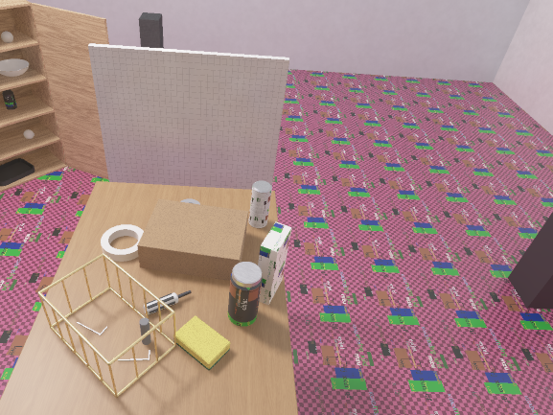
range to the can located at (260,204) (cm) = 115.6
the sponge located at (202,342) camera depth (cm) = 87.8
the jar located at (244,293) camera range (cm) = 87.7
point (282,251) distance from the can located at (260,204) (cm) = 24.0
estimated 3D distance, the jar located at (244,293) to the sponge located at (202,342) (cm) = 13.5
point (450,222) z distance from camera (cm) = 269.6
